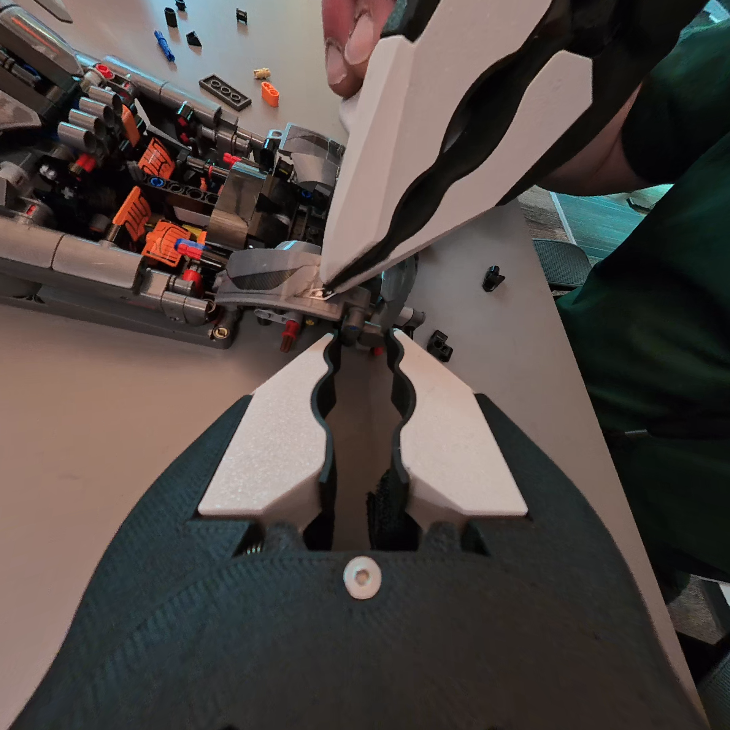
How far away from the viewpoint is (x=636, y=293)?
0.263 m

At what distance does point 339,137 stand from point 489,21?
20.6 centimetres

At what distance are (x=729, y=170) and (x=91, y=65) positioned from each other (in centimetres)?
38.2

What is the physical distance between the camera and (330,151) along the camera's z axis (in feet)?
0.540

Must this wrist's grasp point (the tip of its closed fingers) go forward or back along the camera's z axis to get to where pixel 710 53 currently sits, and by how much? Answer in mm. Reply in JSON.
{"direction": "forward", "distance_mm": 72}

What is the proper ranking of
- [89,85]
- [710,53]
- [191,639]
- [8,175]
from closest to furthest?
1. [191,639]
2. [8,175]
3. [89,85]
4. [710,53]

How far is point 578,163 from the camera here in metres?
0.296

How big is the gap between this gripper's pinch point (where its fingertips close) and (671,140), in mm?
321

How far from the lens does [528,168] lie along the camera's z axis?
10.4 centimetres

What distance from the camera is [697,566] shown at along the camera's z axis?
9.75 inches

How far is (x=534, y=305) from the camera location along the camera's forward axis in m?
0.242

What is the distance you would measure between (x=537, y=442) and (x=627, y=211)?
2746 mm

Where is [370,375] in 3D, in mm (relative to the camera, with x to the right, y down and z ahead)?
(3, 6, 175)

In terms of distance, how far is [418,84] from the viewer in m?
0.074

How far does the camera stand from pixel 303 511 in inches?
2.75

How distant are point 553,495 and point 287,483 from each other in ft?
0.188

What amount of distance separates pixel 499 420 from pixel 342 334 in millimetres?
70

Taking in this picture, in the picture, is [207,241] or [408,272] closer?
[207,241]

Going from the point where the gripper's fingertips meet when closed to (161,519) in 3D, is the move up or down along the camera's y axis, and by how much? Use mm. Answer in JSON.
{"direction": "down", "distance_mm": 46}

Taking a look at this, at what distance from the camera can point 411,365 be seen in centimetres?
10.7

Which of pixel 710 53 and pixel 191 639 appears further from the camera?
pixel 710 53

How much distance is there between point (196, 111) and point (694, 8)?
19.0cm

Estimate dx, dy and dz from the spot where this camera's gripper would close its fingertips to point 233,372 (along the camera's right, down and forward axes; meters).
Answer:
(-0.065, 0.019, 0.000)

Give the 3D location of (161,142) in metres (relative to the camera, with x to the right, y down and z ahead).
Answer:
(-0.100, -0.109, 0.151)

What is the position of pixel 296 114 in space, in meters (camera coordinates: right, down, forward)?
(-0.053, -0.196, 0.239)

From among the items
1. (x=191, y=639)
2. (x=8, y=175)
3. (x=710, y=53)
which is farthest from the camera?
(x=710, y=53)

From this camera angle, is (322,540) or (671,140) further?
(671,140)
